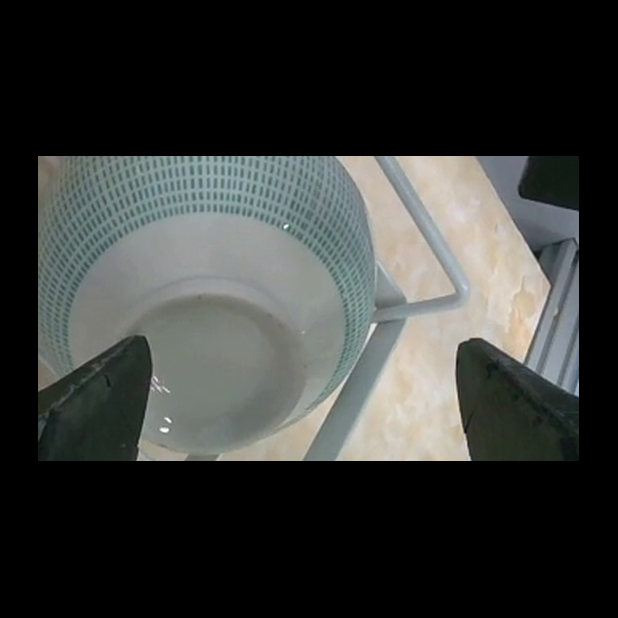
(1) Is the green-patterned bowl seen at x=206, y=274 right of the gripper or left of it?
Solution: Hmm, left.
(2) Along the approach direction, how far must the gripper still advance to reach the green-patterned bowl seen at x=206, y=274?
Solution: Roughly 16 mm ahead of the tips.
